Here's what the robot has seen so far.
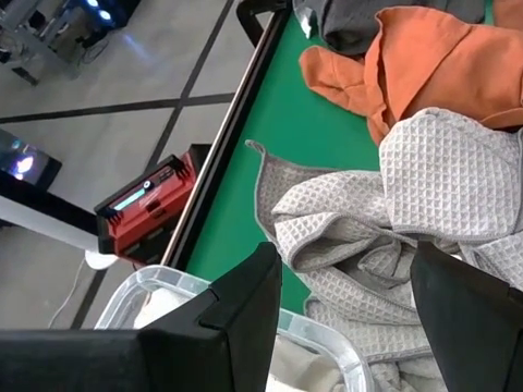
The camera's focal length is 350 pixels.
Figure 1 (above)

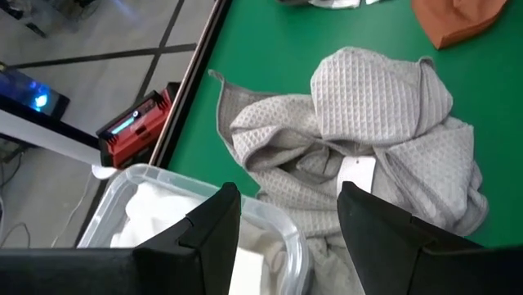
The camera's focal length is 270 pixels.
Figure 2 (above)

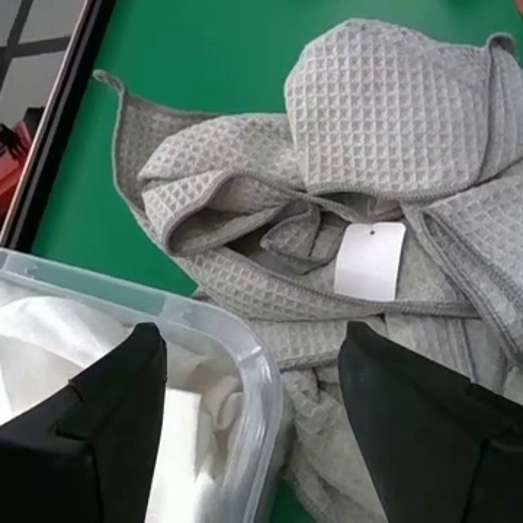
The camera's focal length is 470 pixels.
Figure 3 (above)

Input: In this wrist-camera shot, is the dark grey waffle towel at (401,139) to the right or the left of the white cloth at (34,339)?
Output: right
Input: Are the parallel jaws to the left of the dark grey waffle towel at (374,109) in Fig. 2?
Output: Yes
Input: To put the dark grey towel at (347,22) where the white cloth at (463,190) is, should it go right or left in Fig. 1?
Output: right
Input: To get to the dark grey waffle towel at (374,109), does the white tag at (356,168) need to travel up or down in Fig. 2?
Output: up
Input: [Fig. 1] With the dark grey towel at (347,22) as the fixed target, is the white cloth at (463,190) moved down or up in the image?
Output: up
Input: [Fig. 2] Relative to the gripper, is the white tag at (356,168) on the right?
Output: Yes
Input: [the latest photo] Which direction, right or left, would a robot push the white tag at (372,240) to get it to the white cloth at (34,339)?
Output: left
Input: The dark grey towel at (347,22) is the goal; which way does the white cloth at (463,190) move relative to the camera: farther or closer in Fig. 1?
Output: farther
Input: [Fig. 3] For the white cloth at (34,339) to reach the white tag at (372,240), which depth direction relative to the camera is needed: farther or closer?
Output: farther
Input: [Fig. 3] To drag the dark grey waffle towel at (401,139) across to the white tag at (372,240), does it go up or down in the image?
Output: down
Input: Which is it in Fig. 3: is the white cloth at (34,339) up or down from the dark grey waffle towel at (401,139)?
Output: down
